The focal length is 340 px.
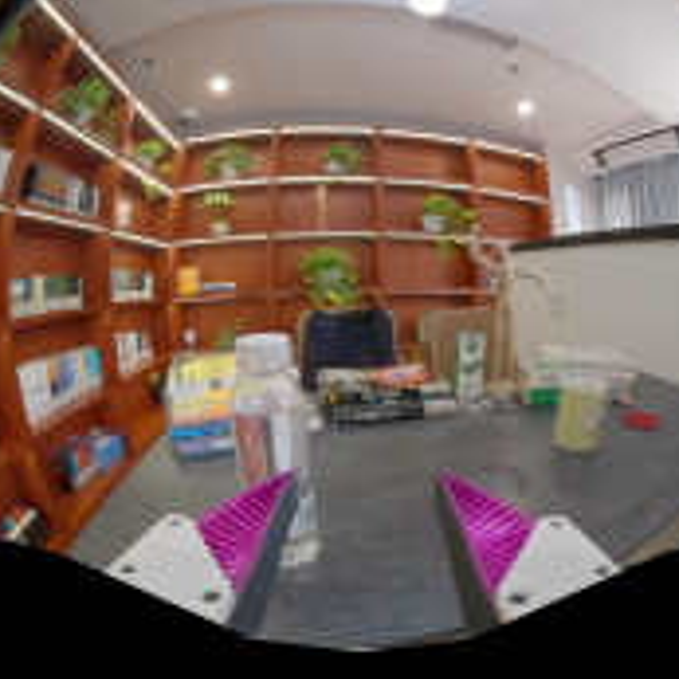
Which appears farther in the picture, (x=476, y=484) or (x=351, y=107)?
(x=351, y=107)

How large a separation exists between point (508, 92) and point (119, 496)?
108.99 inches

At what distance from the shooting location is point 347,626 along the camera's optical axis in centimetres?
17.7

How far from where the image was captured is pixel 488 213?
2.63 m

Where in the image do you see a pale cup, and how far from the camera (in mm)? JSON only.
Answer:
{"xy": [582, 414], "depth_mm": 376}

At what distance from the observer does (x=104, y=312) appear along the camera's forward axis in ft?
5.09

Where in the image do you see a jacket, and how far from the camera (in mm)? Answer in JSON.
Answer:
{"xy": [339, 319], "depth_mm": 1260}

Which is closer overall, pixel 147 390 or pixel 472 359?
pixel 472 359

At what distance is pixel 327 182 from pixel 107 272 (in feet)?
5.56

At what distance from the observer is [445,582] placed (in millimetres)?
212

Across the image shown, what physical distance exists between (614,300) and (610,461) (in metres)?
0.74

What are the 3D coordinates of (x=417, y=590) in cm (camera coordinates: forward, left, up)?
(20.9, -5.7, -19.7)

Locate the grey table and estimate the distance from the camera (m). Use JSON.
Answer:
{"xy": [512, 445], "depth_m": 0.441}

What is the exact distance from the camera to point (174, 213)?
2.37 meters

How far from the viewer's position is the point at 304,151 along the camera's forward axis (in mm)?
2492

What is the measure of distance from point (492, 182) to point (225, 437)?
119.93 inches

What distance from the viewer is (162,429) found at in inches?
79.13

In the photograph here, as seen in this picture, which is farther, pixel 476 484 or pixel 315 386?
pixel 315 386

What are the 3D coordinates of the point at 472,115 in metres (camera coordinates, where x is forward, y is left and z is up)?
(2.155, -1.033, 1.801)

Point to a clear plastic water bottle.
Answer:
(288, 461)

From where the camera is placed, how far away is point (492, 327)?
1.31 m
